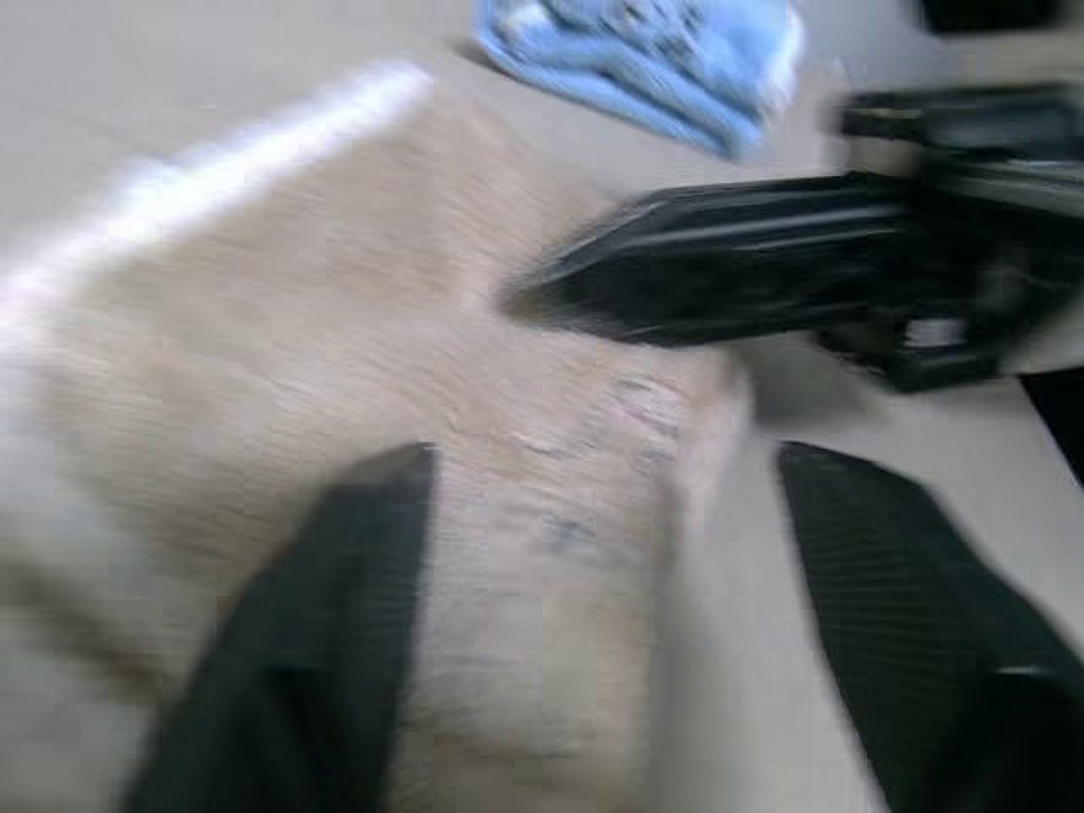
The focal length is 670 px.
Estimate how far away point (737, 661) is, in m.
0.115
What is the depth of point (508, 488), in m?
0.114
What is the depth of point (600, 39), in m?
0.319
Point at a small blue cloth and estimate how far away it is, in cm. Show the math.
Pixel: (702, 71)
Endpoints: (520, 79), (795, 79)
Span in pixels = 795 - 520 = 275 px
Actual span ≈ 13.3 cm
Distance from the camera = focal length · actual span / span in pixels = 670 · 13.3 / 275 = 32.4 cm
